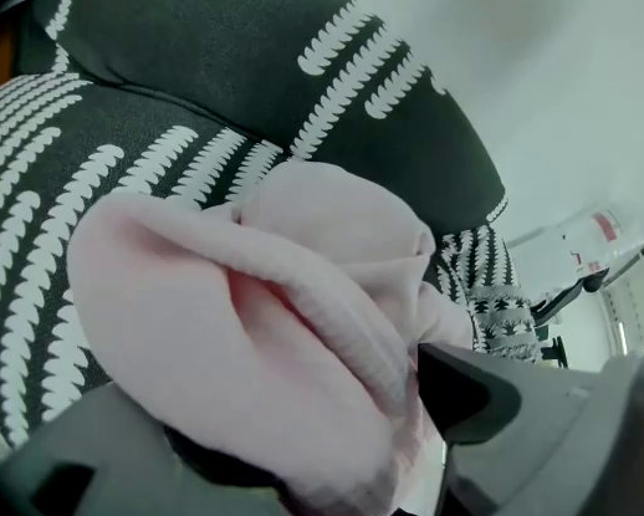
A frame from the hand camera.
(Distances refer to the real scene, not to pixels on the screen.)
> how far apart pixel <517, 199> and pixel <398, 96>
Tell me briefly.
As the crow flies, pixel <517, 199> to pixel <398, 96> is 65.3 cm.
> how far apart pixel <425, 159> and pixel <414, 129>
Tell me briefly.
As the crow flies, pixel <425, 159> to pixel <414, 129> is 7.6 cm.
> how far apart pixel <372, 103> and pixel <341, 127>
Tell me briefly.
As the crow flies, pixel <372, 103> to pixel <341, 127> is 7.1 cm.
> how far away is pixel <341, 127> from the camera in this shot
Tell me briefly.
Looking through the camera, pixel <341, 127> is about 30.4 cm away.
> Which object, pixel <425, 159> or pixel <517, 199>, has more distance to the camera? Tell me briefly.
For pixel <425, 159> versus pixel <517, 199>, the deeper object is pixel <517, 199>.
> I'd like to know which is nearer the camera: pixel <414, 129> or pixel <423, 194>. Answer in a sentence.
Of pixel <414, 129> and pixel <423, 194>, the shallower in depth is pixel <414, 129>.
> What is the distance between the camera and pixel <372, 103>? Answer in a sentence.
In this image, the depth of pixel <372, 103> is roughly 26.8 cm.
